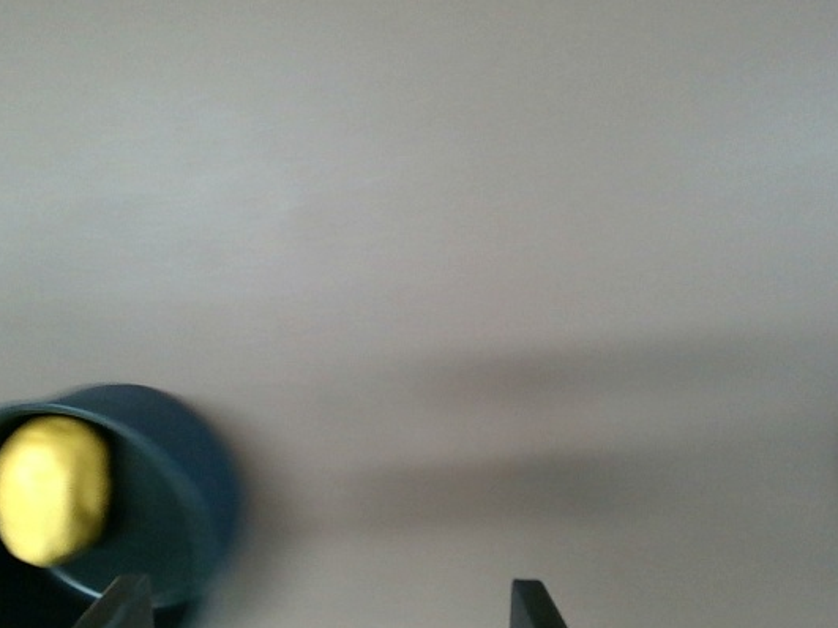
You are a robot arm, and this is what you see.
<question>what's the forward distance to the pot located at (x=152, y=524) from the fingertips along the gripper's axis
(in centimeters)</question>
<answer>About 21.9 cm along the axis.</answer>
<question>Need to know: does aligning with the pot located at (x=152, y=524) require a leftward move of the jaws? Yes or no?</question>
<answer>yes</answer>
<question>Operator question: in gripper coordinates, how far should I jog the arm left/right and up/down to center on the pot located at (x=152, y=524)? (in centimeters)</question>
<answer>You'd move 13.0 cm to the left and 6.5 cm down.</answer>
